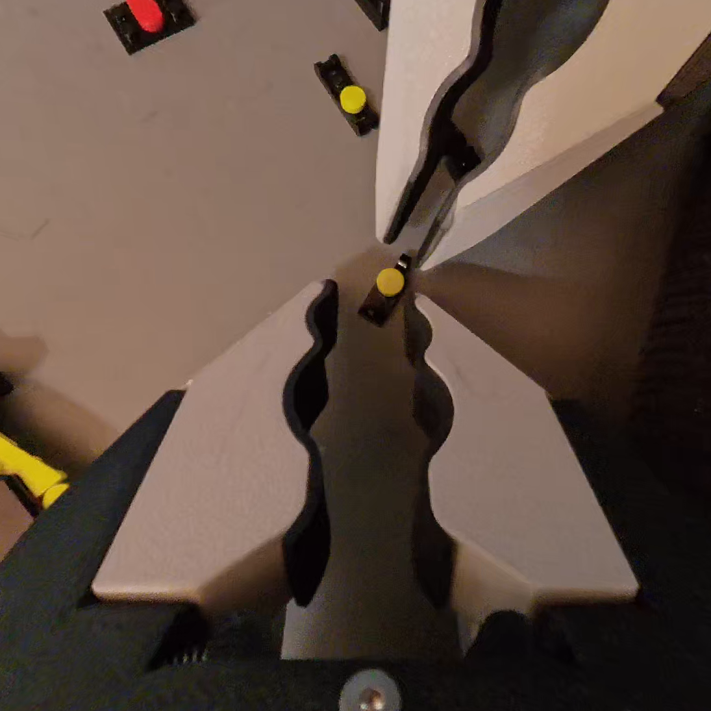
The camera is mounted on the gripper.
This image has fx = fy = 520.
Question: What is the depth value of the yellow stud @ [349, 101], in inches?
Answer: Roughly 6.4 in.

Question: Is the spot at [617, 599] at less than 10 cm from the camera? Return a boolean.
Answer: True

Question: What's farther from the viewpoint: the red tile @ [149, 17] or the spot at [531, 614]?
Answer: The red tile @ [149, 17].

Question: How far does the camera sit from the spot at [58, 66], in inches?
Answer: Roughly 6.8 in.

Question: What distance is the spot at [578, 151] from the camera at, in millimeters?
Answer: Roughly 108 mm.

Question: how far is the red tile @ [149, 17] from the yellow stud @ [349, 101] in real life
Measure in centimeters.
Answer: Roughly 6.9 cm.

